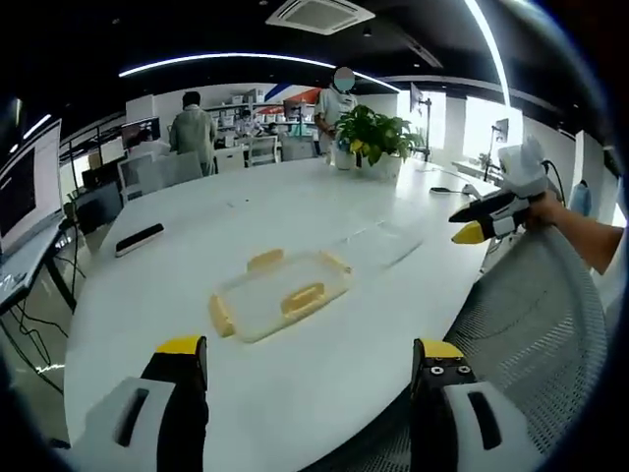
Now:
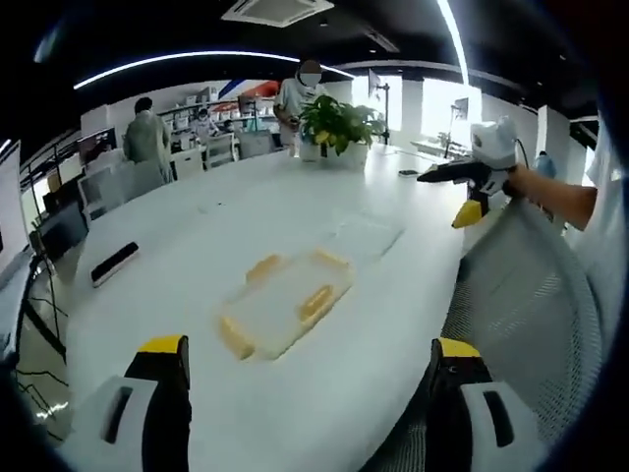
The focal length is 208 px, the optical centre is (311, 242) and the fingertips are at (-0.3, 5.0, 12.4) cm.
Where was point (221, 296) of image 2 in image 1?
[222, 281]
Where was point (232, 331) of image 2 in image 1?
[219, 311]
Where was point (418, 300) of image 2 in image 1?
[417, 314]
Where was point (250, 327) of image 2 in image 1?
[236, 310]
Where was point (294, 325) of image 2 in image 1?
[276, 316]
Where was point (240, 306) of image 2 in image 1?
[235, 291]
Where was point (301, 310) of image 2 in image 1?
[285, 302]
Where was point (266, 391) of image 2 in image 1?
[234, 371]
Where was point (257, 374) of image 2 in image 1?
[230, 353]
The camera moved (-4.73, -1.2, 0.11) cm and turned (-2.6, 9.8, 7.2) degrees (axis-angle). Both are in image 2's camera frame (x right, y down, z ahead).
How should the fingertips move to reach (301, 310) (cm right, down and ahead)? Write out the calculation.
Match in image 1: (285, 302)
Lens distortion: small
Corrected for the turn = (285, 302) rotated by (2.6, -9.8, -7.2) degrees = (256, 299)
Disparity in x = 256 - 301 = -45 px
Pixels from centre = 256 - 311 = -55 px
Depth = (focal length * move right - pixels from centre * move ahead) / disparity = (208 * (-4.73) - (-55) * 0.11) / (-45) = (-983.84 - (-6.05)) / (-45) = -977.79 / (-45) = 21.7 cm
Right of the camera ≈ -1.1 cm
Down from the camera ≈ 7.3 cm
Offset = (right, down, depth) - fingertips = (-1.1, 7.3, 21.7) - (-0.3, 5.0, 12.4) = (-0.8, 2.3, 9.3) cm
Would closing now pinch that exact spot? no
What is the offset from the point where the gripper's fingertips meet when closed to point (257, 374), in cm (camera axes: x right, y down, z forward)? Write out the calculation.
Match in image 1: (230, 353)
Lens distortion: noticeable, but triangulation still works here
Corrected for the turn = (230, 353) rotated by (2.6, -9.8, -7.2) degrees = (204, 361)
Disparity in x = 204 - 257 = -53 px
Pixels from centre = 204 - 311 = -107 px
Depth = (focal length * move right - pixels from centre * move ahead) / disparity = (208 * (-4.73) - (-107) * 0.11) / (-53) = (-983.84 - (-11.77)) / (-53) = -972.07 / (-53) = 18.3 cm
Right of the camera ≈ -5.7 cm
Down from the camera ≈ 13.9 cm
Offset = (right, down, depth) - fingertips = (-5.7, 13.9, 18.3) - (-0.3, 5.0, 12.4) = (-5.4, 8.9, 5.9) cm
Would closing now pinch that exact spot? no
